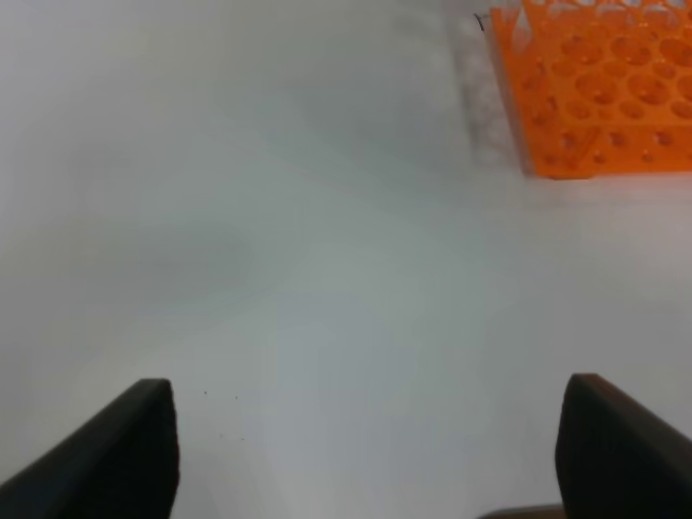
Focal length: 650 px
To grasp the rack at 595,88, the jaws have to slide right.
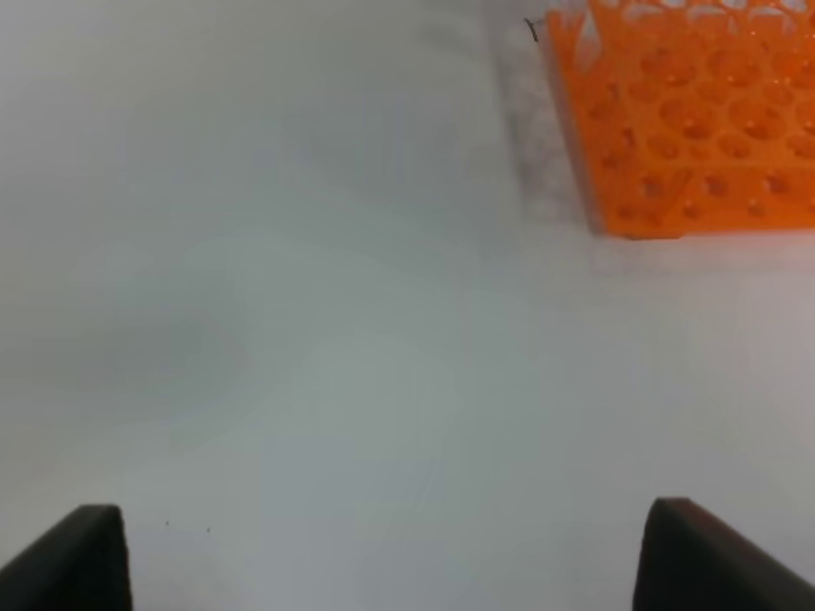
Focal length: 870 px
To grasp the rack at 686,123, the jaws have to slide right.
